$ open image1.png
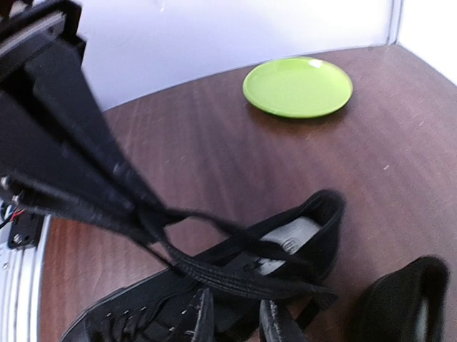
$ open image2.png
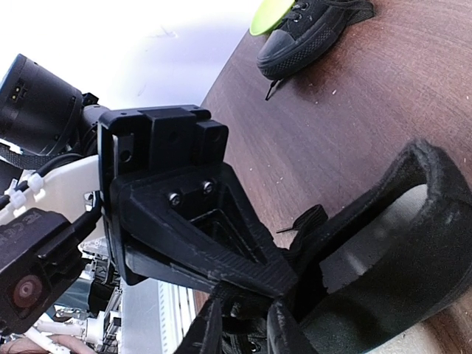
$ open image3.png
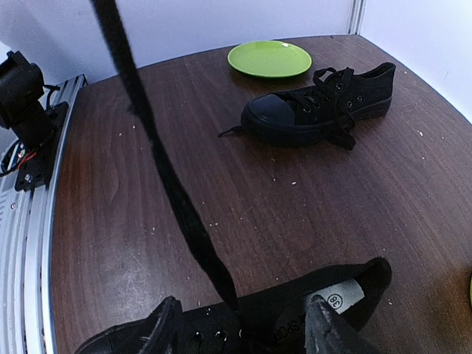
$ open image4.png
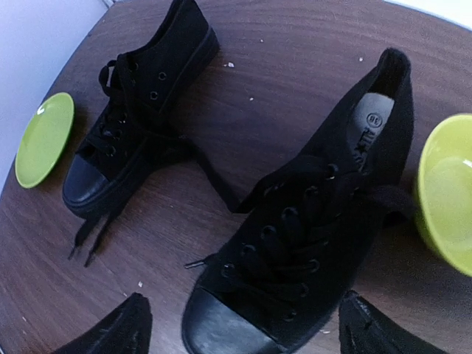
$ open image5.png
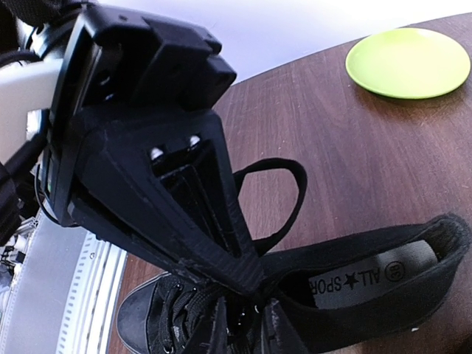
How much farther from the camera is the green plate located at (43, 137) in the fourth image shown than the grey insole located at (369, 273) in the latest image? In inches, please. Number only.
6.5
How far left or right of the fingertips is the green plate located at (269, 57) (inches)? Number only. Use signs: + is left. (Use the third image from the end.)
-2.1
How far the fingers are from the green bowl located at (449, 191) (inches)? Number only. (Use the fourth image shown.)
7.1
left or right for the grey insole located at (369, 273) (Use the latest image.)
right
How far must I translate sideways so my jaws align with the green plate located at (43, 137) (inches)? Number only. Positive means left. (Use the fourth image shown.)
11.8
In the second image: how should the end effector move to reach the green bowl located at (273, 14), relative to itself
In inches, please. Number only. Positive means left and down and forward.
[-2.2, -7.7, 15.6]
